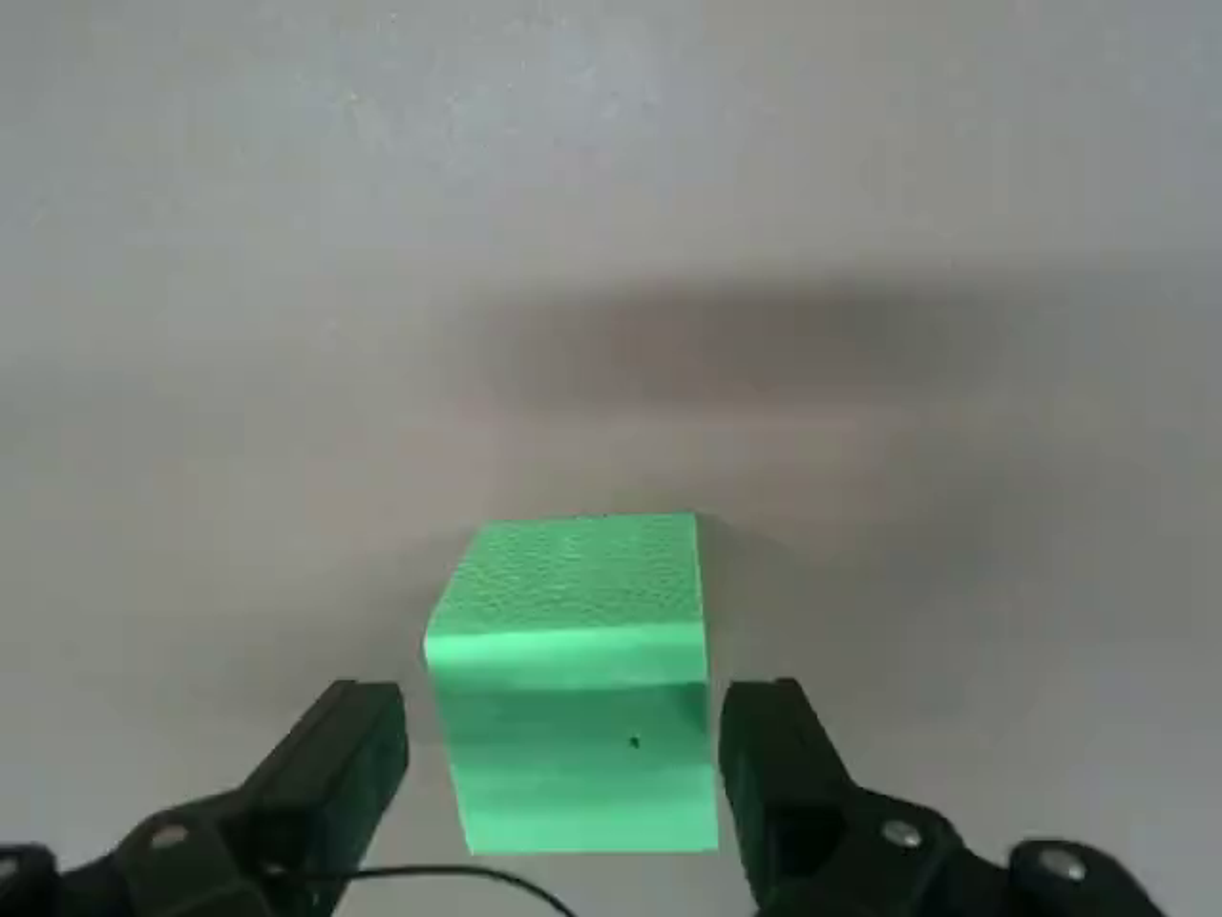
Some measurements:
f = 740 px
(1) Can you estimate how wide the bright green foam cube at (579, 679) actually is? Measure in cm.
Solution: About 6.0 centimeters across.
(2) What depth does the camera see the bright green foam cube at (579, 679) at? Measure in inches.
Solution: 6.2 inches, roughly.
